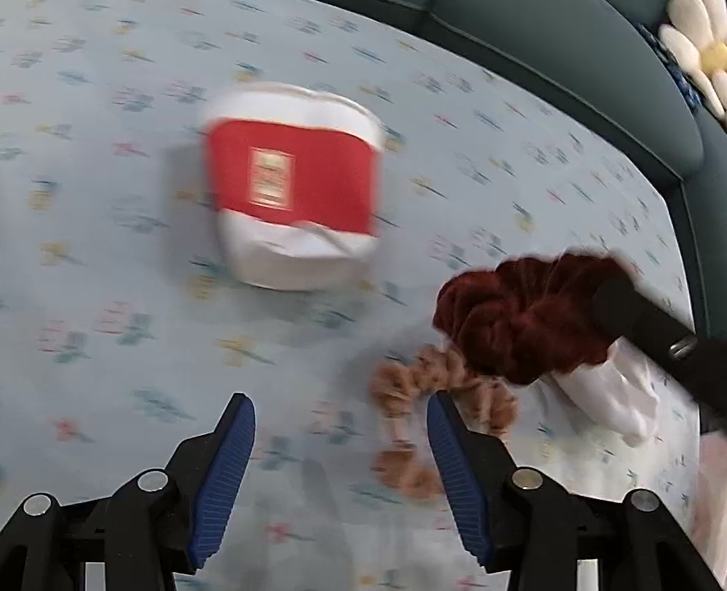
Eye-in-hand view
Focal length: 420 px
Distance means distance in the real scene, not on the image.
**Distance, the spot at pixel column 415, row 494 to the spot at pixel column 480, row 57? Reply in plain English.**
I'd say 66.7 cm.

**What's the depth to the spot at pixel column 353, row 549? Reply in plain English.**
Depth: 15.5 cm.

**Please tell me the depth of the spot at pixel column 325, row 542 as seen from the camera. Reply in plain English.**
It's 15.3 cm away.

